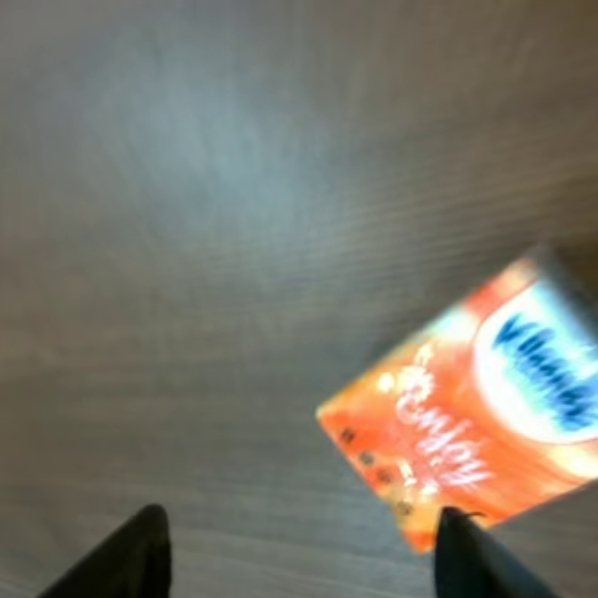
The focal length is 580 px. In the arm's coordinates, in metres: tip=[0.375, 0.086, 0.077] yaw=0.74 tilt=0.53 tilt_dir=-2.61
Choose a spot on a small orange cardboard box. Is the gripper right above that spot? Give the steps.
Small orange cardboard box: at (505, 403)
Where the gripper would land: (424, 393)
Offset right in the picture ≈ 0.020 m
Offset up in the picture ≈ 0.002 m
Picture right, in the arm's axes = (cos(yaw), sin(yaw)) = (cos(0.74), sin(0.74)) = (0.738, 0.674)
Picture up, in the arm's axes = (-sin(yaw), cos(yaw)) = (-0.674, 0.738)
Move = offset right × picture right + offset up × picture up = 0.020 × (0.738, 0.674) + 0.002 × (-0.674, 0.738) = (0.013, 0.015) m
Goal = tip + move = (0.375, 0.086) + (0.013, 0.015) = (0.388, 0.101) m
Length of the move = √(0.013² + 0.015²) = 0.01985 m
Lined up (within 0.02 m)? 0.01985 < 0.02, so yes
